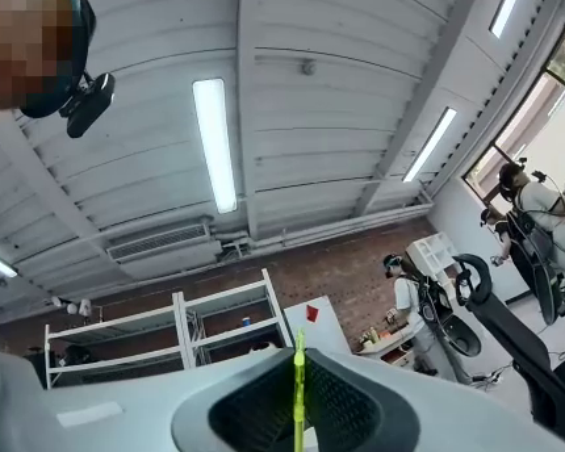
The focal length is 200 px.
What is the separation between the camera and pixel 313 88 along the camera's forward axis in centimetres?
163.6

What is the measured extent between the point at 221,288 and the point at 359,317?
6.509 feet

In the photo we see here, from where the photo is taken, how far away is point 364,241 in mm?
3281

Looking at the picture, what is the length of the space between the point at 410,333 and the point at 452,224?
2771 mm

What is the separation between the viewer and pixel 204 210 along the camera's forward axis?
2387 millimetres

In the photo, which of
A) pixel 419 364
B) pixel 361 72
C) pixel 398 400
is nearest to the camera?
pixel 398 400

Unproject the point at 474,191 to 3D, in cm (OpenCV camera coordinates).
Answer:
(367.4, -80.4, 284.2)

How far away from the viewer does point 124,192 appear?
5.888 feet

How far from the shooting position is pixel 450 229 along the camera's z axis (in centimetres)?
327.9

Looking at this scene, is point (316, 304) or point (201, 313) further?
point (201, 313)

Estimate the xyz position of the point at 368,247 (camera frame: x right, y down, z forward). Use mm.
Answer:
(1481, 354, 3198)

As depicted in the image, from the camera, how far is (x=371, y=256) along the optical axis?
308.3cm

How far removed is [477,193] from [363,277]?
2.891m

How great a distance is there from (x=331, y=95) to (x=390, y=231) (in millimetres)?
2738

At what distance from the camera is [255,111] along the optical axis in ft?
5.501

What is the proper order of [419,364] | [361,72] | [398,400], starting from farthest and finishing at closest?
1. [419,364]
2. [361,72]
3. [398,400]

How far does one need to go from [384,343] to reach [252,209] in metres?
2.268

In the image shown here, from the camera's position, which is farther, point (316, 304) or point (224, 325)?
point (224, 325)

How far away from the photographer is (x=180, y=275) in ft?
8.639

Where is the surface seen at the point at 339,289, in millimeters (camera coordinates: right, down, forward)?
(828, 923, 2698)

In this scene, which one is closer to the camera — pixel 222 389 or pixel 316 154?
pixel 222 389

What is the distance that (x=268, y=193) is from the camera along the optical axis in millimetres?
2546

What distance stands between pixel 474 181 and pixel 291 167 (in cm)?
361.1
